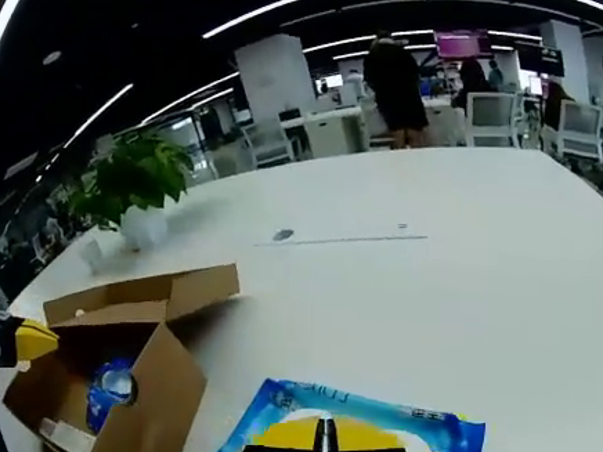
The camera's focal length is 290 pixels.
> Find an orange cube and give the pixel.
orange cube not visible
